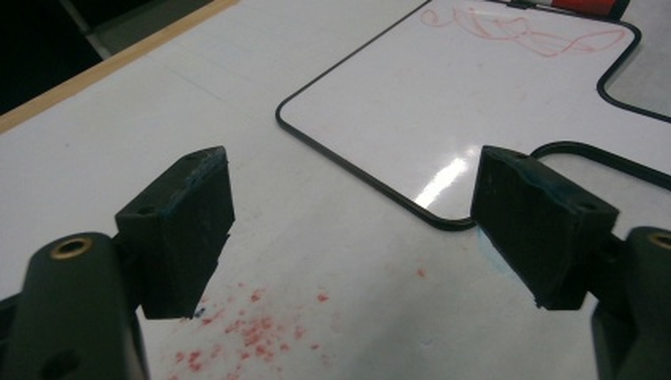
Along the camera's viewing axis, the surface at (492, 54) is 0.241 m out.
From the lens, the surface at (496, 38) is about 0.252 m away.
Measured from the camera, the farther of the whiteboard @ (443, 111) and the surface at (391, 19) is the surface at (391, 19).
